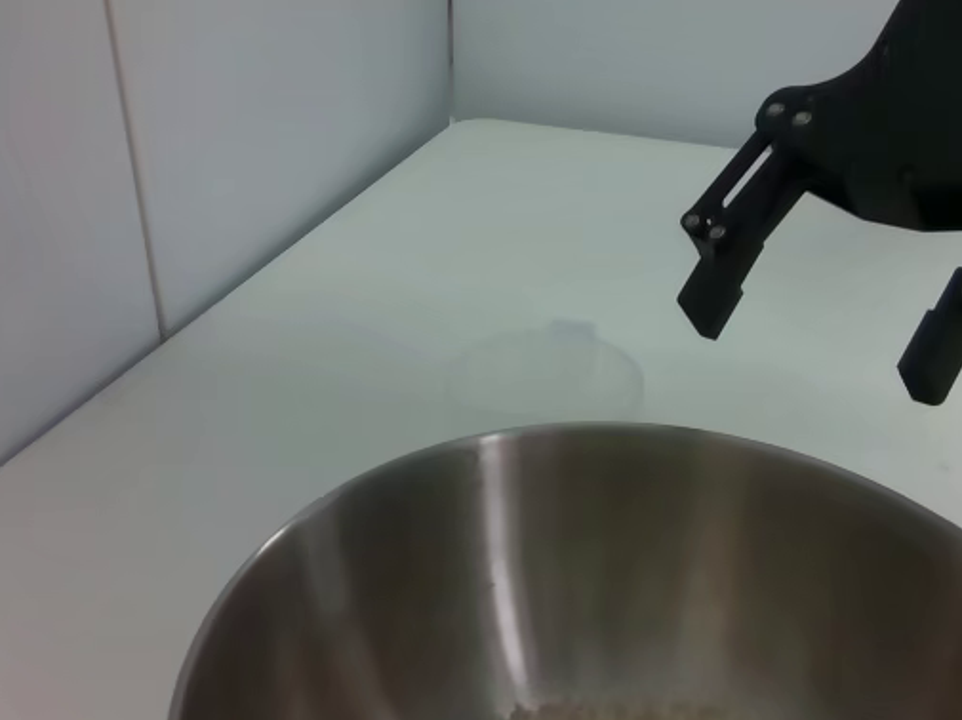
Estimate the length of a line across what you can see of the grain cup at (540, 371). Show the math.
True size ≈ 9.2 cm
Opposite edges: (451, 376), (639, 367)
Size in pixels = √((639 − 451)² + (376 − 367)²) = 188 px
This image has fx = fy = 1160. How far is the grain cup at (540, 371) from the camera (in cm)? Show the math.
Distance from the camera = focal length × true size ÷ size in pixels = 1160 × 9.2 ÷ 188 = 56.8 cm
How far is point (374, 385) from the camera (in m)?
0.559
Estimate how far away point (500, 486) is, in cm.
37.3
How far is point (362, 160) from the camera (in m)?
0.785
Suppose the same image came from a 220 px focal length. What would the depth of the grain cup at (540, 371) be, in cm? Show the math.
Distance from the camera = focal length × true size ÷ size in pixels = 220 × 9.2 ÷ 188 = 10.8 cm
